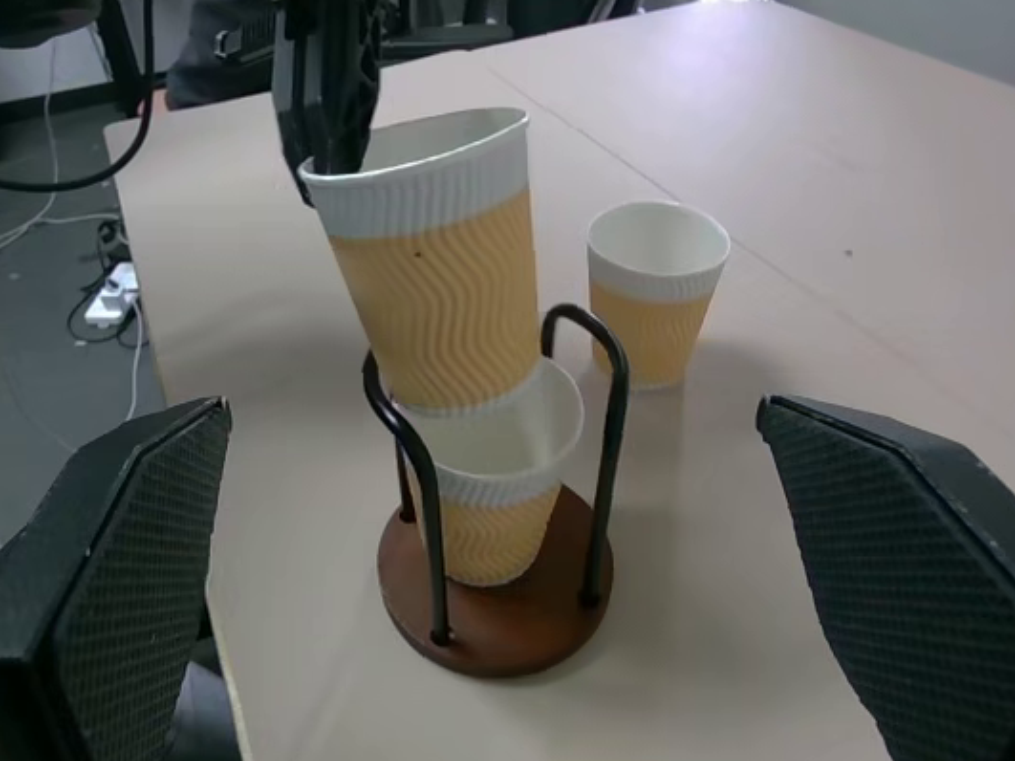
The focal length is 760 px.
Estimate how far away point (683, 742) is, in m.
0.272
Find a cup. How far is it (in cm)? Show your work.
Pixel: (656, 255)
Edge pixels: (590, 271), (704, 313)
Apparent span = sqrt((704 - 590)^2 + (313 - 271)^2) = 121 px
Real span: about 6.1 cm
Depth = focal length * real span / apparent span = 760 * 6.1 / 121 = 38.3 cm
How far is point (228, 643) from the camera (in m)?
0.313
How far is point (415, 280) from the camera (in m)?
0.220
